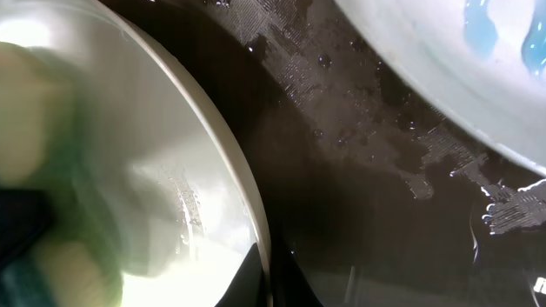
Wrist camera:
Which sits closer to the camera, the spot at pixel 476,29 or the spot at pixel 124,99, in this frame?
spot at pixel 476,29
How far is the spot at pixel 84,64 away from the spot at pixel 476,29? I need it in centimeters. Just the number.
12.6
Tell me how far into the scene the spot at pixel 322,11 sits, measured from the camera. I need it in centimeters. Just the number.
7.1
i need the depth for the spot at pixel 8,224
I need it in centimeters. Just the number.
9.6
What is the depth value of the spot at pixel 123,133? I need it in centimeters. Just the number.
10.8
Tell me the distance between the camera and the spot at pixel 84,64. I need it in centimeters. Just the number.
10.7
Any idea how far the spot at pixel 123,133 is from the spot at pixel 72,289? I need it in centimeters. Just the number.
6.2
